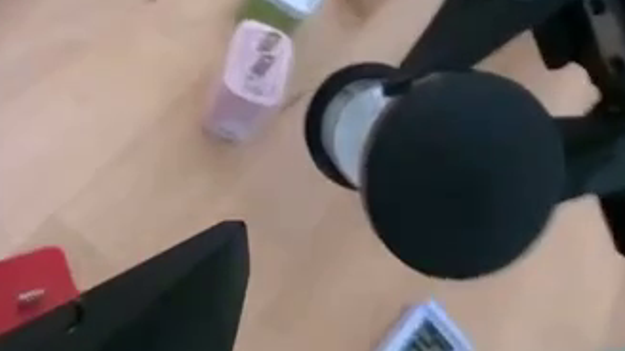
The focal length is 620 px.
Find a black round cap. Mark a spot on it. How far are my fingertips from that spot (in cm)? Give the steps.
Where the fingertips would meet: at (459, 250), depth ≈ 10.9 cm
Black round cap: at (465, 157), depth ≈ 13.5 cm
Ahead = object depth - fingertip depth = 13.5 - 10.9 = 2.6 cm
Right of the fingertips ≈ 0.4 cm
Down from the fingertips ≈ -1.6 cm
Distance = √(ahead² + right² + down²) = √(2.6² + 0.4² + (-1.6)²) = 3.1 cm
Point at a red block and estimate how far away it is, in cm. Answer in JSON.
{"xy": [21, 287], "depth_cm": 19.1}
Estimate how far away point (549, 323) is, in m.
0.371
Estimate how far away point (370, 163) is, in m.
0.132
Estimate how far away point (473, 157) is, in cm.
13.5
